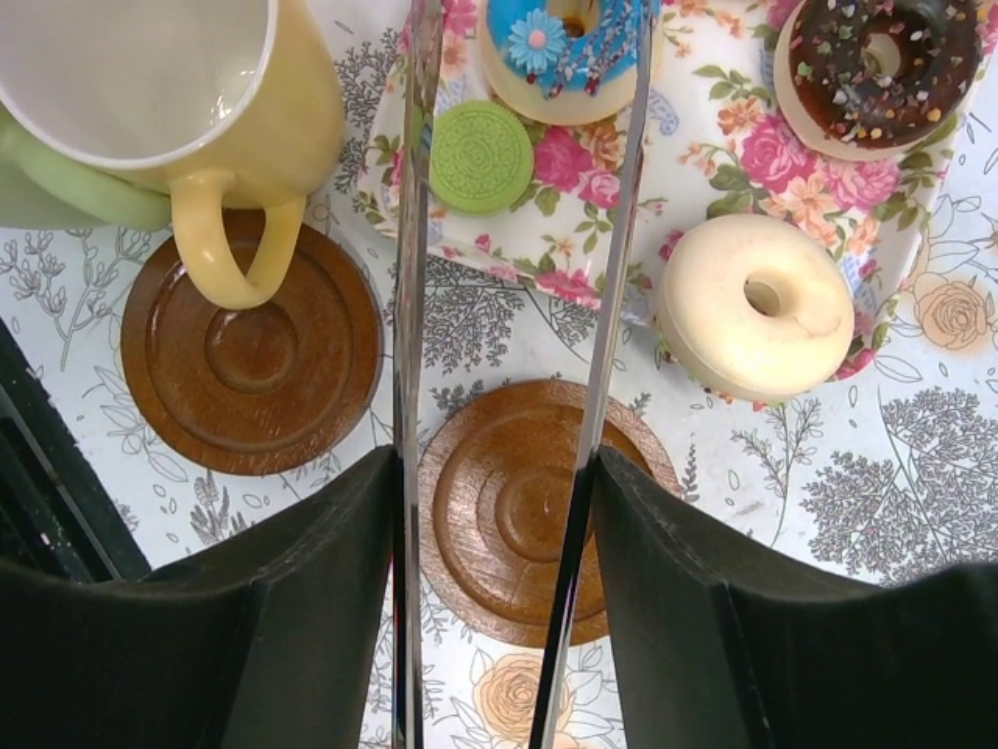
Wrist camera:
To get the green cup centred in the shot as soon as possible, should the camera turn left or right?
Left.
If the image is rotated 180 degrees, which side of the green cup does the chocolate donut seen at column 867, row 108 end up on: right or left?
Left.
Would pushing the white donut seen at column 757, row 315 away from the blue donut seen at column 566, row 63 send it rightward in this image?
Yes.
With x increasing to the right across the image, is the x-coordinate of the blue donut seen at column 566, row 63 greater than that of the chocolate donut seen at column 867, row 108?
No.
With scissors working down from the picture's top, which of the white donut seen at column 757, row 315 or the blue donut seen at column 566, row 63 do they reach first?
The blue donut.
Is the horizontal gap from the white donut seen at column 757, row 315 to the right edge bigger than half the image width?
No.
